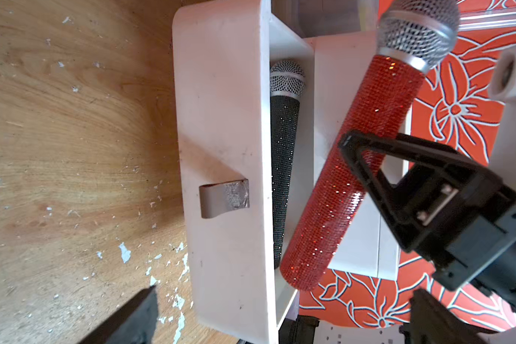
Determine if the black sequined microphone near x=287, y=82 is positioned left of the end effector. nope
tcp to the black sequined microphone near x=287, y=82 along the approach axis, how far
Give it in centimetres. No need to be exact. 24 cm
